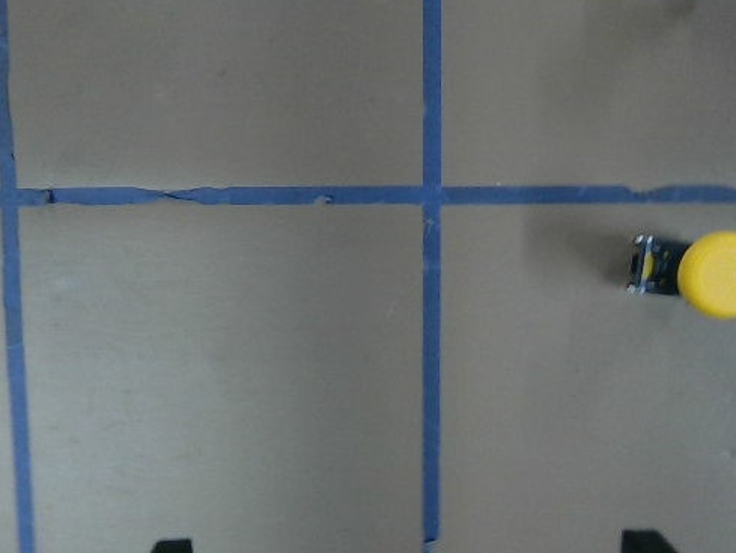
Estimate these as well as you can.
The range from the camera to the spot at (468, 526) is 39.7 centimeters.
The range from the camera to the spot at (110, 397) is 39.9 centimeters.
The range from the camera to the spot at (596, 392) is 39.0 centimeters.
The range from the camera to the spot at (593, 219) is 38.4 centimeters.
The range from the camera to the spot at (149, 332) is 39.6 centimeters.
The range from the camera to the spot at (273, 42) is 38.3 centimeters.
